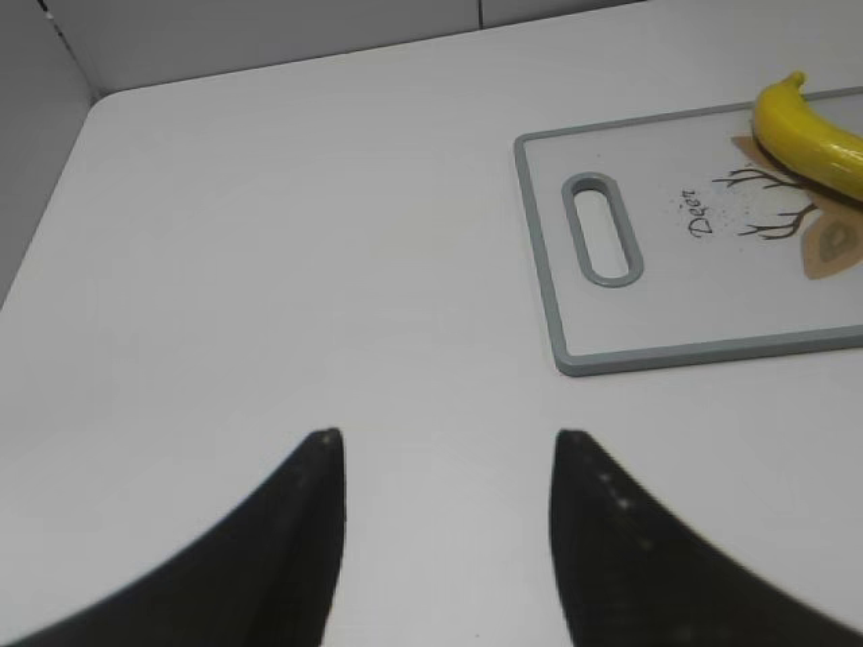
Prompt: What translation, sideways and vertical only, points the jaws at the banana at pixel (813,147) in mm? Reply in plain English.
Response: The gripper is lined up with the banana at pixel (813,147) once it moves 238 millimetres to the right and 16 millimetres up.

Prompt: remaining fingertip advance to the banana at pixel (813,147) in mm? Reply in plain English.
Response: Moving straight along its axis, the tool tip reaches the level of the banana at pixel (813,147) after 336 millimetres.

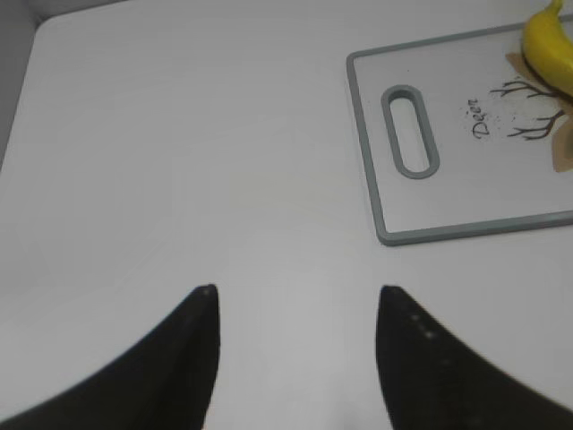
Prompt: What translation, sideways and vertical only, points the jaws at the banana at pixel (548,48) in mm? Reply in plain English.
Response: The gripper is lined up with the banana at pixel (548,48) once it moves 230 millimetres to the right and 62 millimetres up.

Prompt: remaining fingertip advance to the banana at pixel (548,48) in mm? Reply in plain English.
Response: Moving straight along its axis, the tool tip reaches the level of the banana at pixel (548,48) after 323 millimetres.

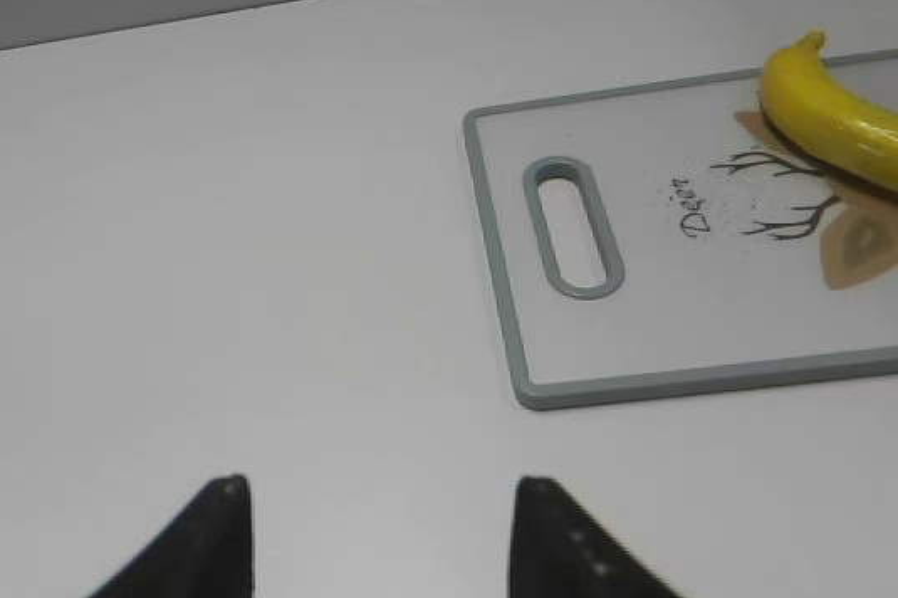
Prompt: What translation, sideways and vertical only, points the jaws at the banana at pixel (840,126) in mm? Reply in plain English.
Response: The gripper is lined up with the banana at pixel (840,126) once it moves 239 millimetres to the right and 16 millimetres up.

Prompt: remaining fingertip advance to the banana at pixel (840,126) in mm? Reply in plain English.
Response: Moving straight along its axis, the tool tip reaches the level of the banana at pixel (840,126) after 334 millimetres.

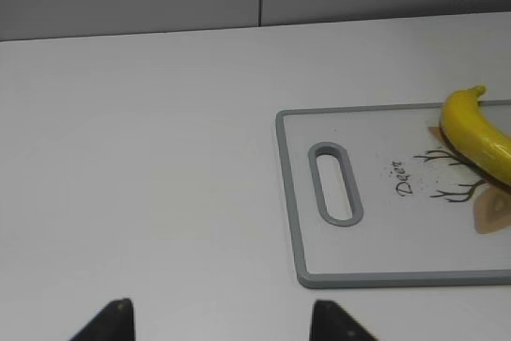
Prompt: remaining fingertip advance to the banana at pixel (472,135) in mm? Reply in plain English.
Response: Moving straight along its axis, the tool tip reaches the level of the banana at pixel (472,135) after 339 millimetres.

